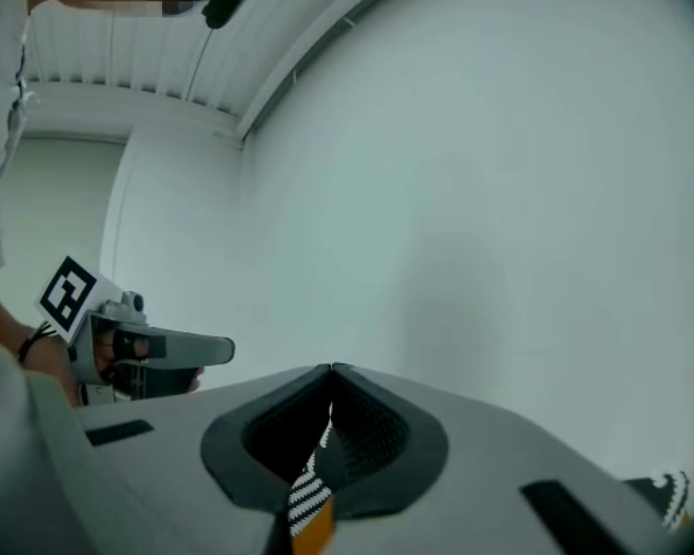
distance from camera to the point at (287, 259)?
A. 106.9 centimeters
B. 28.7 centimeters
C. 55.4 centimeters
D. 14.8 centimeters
A
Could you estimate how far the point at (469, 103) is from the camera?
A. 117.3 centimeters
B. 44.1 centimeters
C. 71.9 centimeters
B
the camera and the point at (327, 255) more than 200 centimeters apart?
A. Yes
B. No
B
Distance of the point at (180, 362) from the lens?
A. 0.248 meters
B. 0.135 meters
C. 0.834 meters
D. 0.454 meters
B
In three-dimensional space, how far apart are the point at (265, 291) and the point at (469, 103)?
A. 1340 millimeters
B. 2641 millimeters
A
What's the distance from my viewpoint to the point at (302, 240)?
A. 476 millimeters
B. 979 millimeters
B
